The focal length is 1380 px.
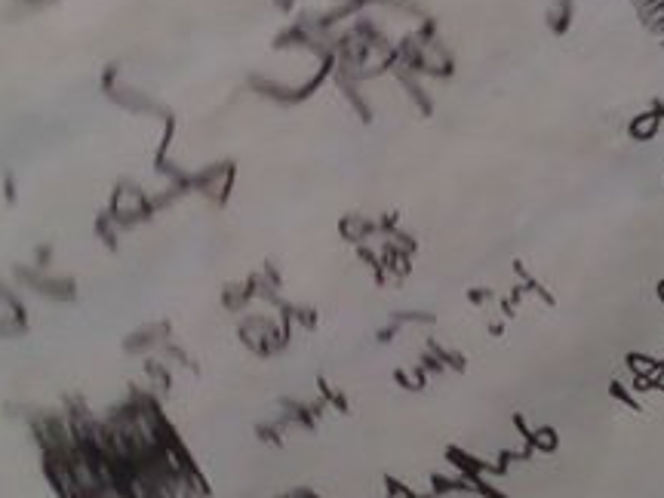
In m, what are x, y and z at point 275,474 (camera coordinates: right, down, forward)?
(-0.013, 0.054, 0.337)

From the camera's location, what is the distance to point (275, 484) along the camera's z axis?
0.34 m

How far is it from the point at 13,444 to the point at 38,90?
8.2 cm

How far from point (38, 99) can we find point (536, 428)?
0.465 feet

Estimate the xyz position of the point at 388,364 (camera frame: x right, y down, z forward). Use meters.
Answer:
(0.014, 0.028, 0.335)

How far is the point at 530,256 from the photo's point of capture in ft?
1.10

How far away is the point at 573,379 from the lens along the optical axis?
33.8 centimetres

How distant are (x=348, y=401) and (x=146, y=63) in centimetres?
9.3

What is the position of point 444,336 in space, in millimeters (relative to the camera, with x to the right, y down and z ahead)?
(27, 21, 335)

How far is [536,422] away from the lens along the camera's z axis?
339 mm

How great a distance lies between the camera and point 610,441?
34.1 centimetres

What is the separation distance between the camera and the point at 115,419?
332 mm

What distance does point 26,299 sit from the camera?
32.8cm

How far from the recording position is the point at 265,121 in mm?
327

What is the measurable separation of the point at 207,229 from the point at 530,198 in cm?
7.7

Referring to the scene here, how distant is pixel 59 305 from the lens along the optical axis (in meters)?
0.33

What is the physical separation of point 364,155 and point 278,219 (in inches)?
1.00
